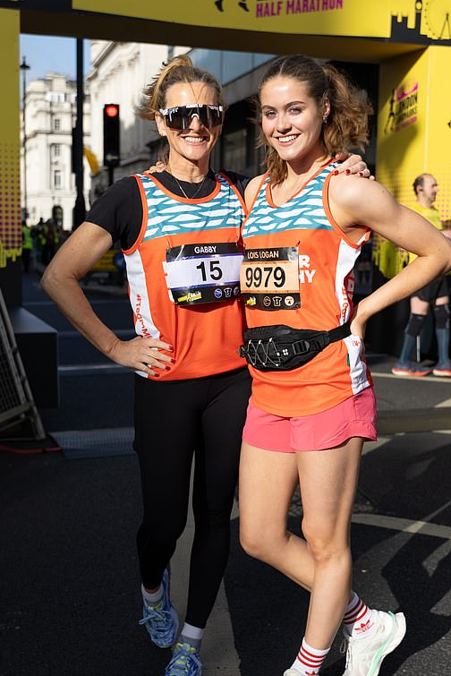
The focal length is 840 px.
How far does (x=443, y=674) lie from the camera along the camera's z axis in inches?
110

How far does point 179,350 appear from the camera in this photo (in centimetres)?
265

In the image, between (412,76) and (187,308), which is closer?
(187,308)

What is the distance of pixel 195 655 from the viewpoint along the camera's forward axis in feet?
8.94

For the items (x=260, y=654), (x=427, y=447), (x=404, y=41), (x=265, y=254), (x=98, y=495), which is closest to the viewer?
(x=265, y=254)

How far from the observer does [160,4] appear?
839 cm

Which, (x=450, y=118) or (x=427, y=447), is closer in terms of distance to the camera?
(x=427, y=447)

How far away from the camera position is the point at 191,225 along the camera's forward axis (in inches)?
104

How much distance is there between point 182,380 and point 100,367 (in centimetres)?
668

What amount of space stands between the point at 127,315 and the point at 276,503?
12.3 m

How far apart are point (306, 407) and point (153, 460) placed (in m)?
0.58

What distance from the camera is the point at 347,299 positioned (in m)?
2.47

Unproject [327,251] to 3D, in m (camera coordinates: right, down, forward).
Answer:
(0.29, -0.25, 2.40)

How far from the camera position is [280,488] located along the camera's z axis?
8.26 ft

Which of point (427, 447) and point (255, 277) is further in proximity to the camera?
point (427, 447)

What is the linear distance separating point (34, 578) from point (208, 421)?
1.42 m

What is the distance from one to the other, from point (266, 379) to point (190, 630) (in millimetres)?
889

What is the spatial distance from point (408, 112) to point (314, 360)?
8313 mm

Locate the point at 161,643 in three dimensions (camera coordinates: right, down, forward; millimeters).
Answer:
(-228, 1089, 3006)

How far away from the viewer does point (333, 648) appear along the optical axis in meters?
3.04

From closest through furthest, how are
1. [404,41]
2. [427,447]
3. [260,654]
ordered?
[260,654]
[427,447]
[404,41]

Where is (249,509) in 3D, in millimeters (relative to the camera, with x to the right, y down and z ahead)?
(72, 516, 2542)

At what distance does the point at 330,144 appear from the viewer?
2.54 meters
